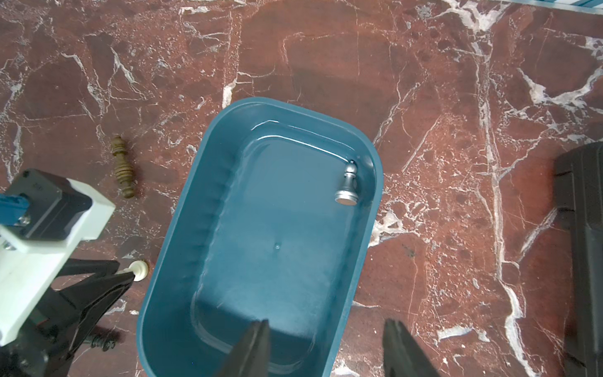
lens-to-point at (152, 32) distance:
35.4 centimeters
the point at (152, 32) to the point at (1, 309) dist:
30.0 centimeters
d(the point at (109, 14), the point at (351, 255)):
40.6 centimeters
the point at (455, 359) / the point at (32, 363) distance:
33.2 centimeters
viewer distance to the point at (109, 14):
36.6 centimeters
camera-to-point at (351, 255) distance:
26.1 centimeters
